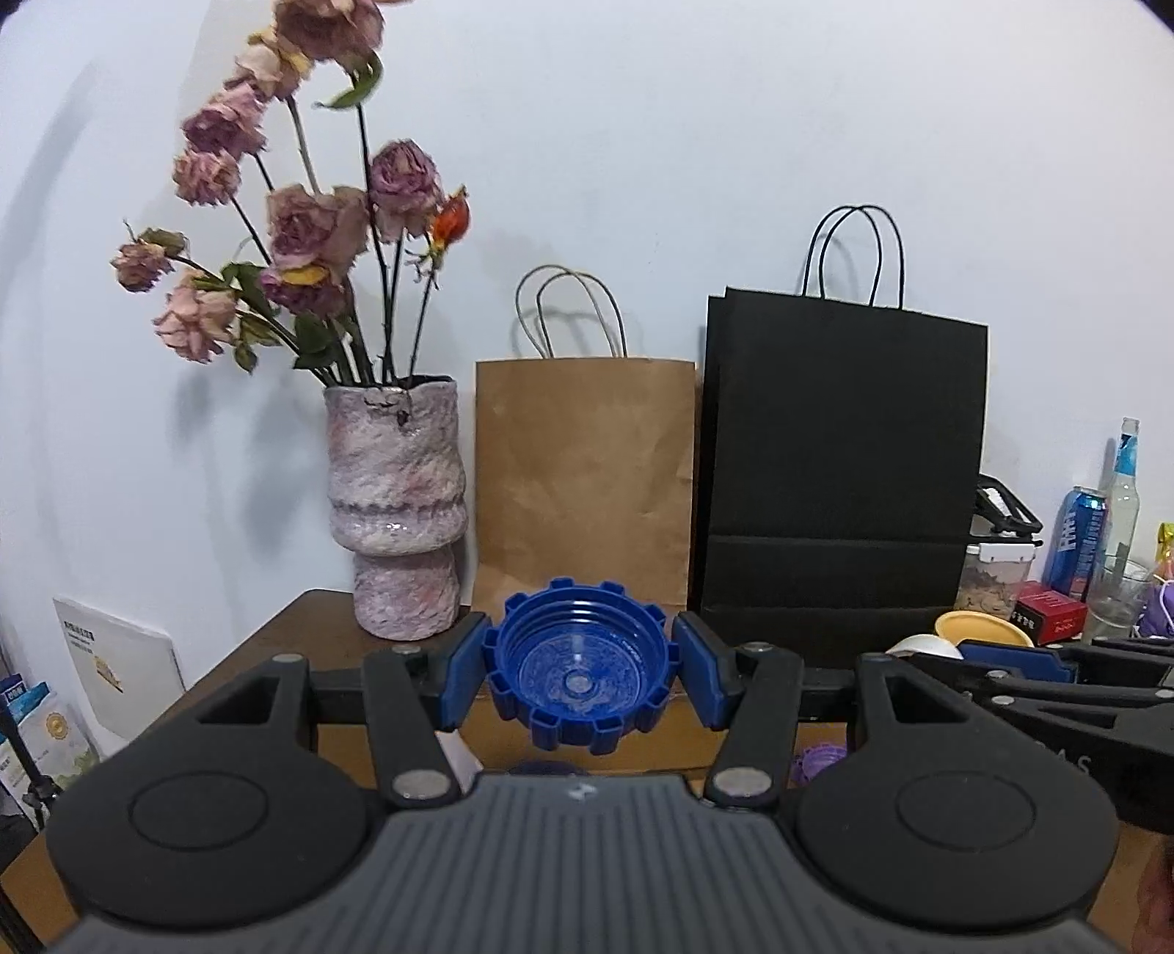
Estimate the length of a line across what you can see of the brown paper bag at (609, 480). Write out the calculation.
Actual size ≈ 20.1 cm
Edges: (474, 474), (692, 485)
Size in pixels = √((692 − 474)² + (485 − 474)²) = 218 px
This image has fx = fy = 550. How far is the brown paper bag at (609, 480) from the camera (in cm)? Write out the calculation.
Depth = focal length × actual size / size in pixels = 550 × 20.1 / 218 = 50.7 cm
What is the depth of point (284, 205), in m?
0.295
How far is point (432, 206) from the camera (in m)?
0.325
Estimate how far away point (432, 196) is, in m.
0.320
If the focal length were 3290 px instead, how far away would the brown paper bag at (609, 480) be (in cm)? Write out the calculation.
Depth = focal length × actual size / size in pixels = 3290 × 20.1 / 218 = 303.3 cm
